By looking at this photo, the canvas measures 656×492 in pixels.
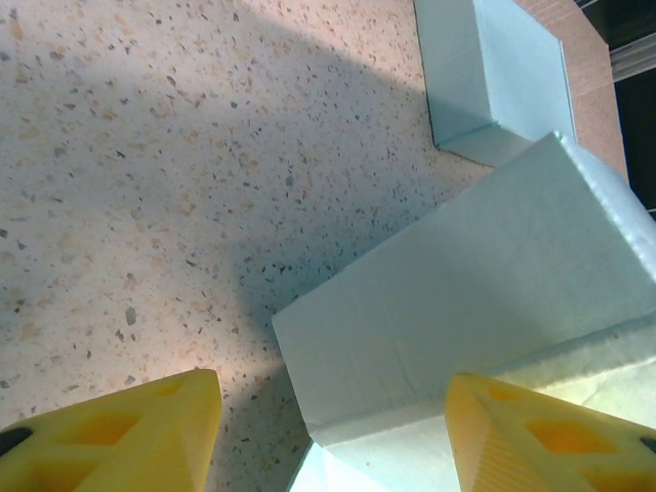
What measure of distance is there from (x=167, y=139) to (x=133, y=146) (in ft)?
0.04

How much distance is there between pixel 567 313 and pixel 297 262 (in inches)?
4.38

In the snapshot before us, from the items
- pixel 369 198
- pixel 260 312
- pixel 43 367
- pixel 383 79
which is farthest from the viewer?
pixel 383 79

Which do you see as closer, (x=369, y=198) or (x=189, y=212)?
(x=189, y=212)

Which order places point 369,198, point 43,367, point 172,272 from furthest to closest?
point 369,198 > point 172,272 > point 43,367

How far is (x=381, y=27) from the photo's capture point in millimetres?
239

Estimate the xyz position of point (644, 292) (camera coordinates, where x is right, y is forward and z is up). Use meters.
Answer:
(0.063, 0.078, -0.009)

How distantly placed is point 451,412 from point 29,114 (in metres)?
0.14

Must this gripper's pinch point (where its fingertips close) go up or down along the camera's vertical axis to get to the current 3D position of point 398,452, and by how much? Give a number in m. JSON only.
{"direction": "down", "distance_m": 0.025}

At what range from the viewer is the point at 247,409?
0.15 meters

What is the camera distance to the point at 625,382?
8.3 cm

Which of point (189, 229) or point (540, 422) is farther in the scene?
point (189, 229)

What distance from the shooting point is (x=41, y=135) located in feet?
0.39

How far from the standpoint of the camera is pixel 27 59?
4.67 inches

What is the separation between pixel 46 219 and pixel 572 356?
142 mm

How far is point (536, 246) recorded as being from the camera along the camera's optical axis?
0.09 m

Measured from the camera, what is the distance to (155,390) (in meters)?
0.08

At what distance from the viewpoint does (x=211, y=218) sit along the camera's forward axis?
15.1 centimetres

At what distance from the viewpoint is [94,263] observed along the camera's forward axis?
12.3cm

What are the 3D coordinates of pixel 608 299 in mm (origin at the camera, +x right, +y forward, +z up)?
(57, 81, -11)

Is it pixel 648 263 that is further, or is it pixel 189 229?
pixel 189 229

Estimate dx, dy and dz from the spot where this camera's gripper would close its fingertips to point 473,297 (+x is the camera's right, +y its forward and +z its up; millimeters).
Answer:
(34, 3, 22)

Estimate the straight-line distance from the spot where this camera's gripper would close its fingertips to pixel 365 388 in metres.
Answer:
0.03

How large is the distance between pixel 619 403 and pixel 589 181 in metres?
0.05

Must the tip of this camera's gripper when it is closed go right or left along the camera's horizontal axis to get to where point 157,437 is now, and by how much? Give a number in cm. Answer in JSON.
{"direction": "left", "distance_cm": 2.9}

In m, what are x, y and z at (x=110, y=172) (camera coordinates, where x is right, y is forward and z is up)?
(-0.071, 0.129, 0.024)
